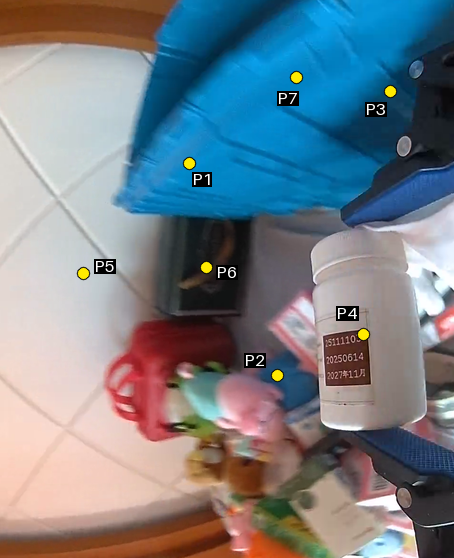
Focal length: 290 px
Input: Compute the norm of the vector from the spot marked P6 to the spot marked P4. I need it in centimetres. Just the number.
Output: 51.5
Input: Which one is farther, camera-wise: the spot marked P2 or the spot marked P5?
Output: spot marked P5
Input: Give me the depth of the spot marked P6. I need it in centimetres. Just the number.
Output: 59.7
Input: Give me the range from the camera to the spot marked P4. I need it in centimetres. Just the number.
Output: 9.1
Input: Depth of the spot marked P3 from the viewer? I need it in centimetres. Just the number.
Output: 9.3
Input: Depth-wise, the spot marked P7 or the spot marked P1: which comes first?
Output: spot marked P7
